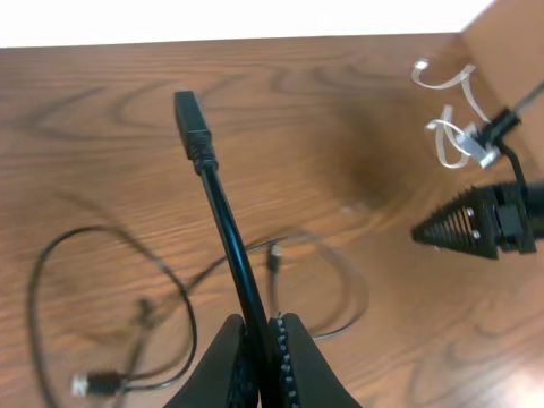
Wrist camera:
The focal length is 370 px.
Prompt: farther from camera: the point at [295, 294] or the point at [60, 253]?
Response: The point at [295, 294]

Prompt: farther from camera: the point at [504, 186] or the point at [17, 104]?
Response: The point at [17, 104]

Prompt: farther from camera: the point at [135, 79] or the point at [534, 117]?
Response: The point at [534, 117]

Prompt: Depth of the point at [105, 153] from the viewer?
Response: 41.8 cm

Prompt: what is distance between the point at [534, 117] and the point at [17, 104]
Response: 91.8 cm

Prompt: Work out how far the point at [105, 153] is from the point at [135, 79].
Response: 11.6 cm

